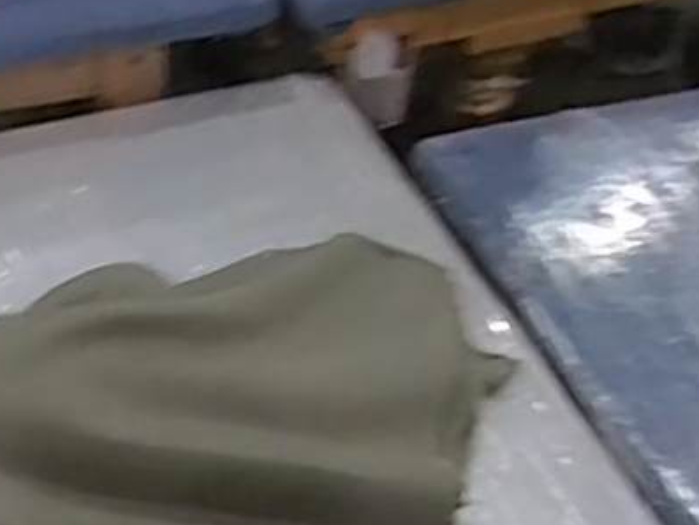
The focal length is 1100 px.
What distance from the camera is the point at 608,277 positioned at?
1192 mm

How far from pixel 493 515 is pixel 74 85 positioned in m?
0.718

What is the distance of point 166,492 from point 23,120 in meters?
0.618

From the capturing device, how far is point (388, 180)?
4.198ft

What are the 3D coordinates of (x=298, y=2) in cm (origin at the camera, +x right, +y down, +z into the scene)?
(-6.7, -31.3, 136.4)

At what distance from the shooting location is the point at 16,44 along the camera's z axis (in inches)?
51.48

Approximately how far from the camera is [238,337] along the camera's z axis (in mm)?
940

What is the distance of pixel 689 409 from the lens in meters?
1.086

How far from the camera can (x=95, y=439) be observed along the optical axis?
91.7cm

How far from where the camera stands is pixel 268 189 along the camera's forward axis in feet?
3.897

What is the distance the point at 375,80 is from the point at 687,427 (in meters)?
0.635

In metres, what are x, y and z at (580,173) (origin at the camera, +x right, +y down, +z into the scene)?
(0.250, -0.098, 1.332)

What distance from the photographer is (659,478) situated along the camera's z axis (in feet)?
3.428

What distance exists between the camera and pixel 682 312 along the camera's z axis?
46.00 inches

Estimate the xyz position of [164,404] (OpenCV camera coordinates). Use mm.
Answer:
(-158, 121, 927)
